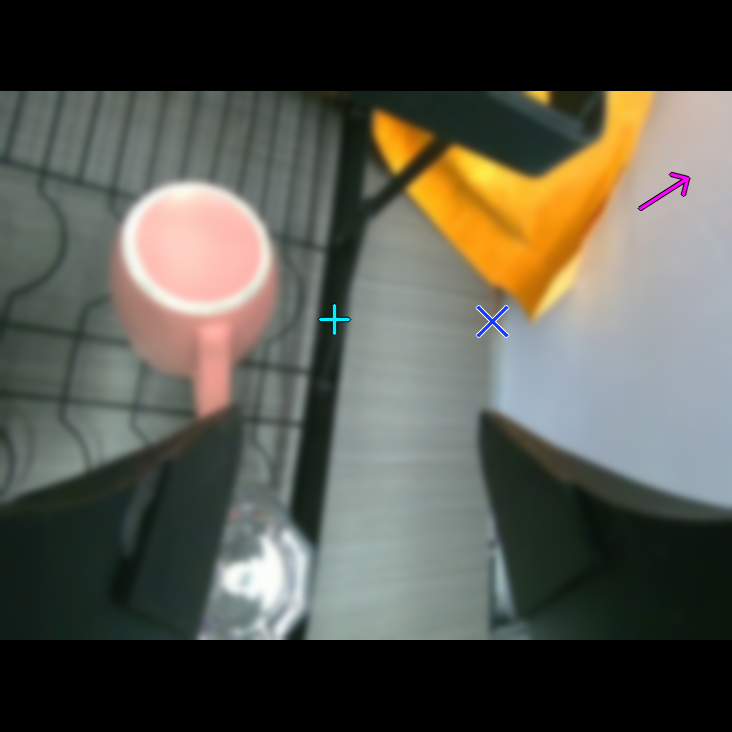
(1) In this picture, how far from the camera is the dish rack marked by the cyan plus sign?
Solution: roughly 282 millimeters
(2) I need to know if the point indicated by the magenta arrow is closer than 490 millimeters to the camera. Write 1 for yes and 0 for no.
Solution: 1
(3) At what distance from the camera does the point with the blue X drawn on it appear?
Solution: roughly 403 millimeters
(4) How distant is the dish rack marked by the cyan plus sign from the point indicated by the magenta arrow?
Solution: roughly 269 millimeters
